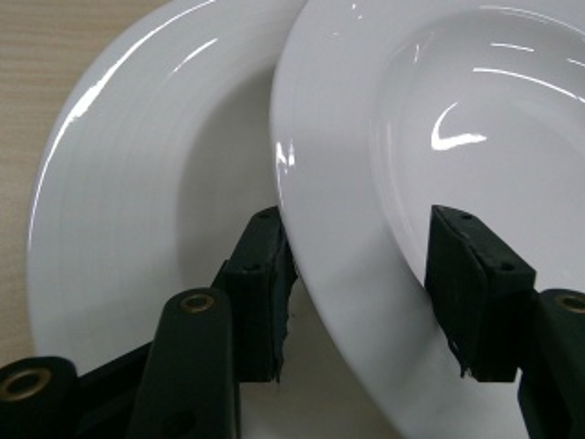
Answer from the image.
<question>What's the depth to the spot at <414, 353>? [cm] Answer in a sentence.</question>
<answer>Looking through the camera, the spot at <414, 353> is about 8 centimeters away.</answer>
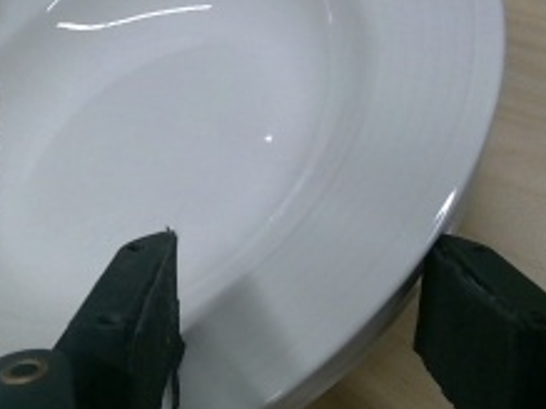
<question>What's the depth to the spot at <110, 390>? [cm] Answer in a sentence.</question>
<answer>Looking through the camera, the spot at <110, 390> is about 7 centimeters away.</answer>
